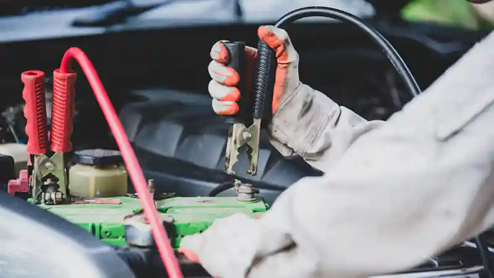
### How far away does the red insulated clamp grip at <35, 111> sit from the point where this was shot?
96 cm.

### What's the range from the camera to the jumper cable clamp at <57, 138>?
96 cm.

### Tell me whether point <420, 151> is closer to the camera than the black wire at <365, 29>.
Yes.

